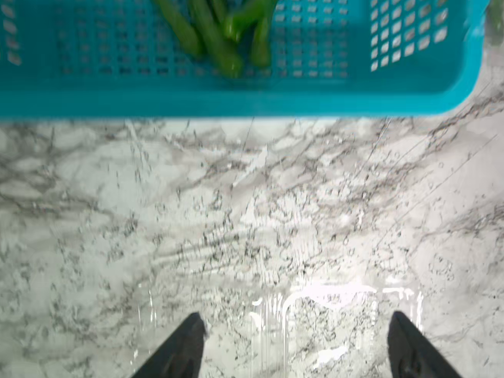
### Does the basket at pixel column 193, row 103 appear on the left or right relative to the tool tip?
left

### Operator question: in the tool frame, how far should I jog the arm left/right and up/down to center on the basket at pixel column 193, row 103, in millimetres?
51 mm left and 59 mm up

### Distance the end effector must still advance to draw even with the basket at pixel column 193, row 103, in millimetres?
78 mm

